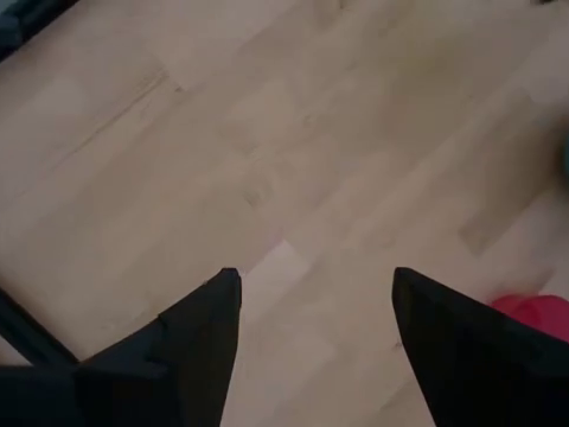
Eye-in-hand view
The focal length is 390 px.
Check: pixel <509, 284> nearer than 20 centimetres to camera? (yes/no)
No.

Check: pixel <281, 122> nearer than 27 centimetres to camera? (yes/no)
No.

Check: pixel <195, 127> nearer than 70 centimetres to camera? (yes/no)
Yes.

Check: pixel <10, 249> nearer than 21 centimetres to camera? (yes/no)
No.

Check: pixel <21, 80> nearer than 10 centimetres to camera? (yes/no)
No.

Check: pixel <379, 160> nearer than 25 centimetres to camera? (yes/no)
No.

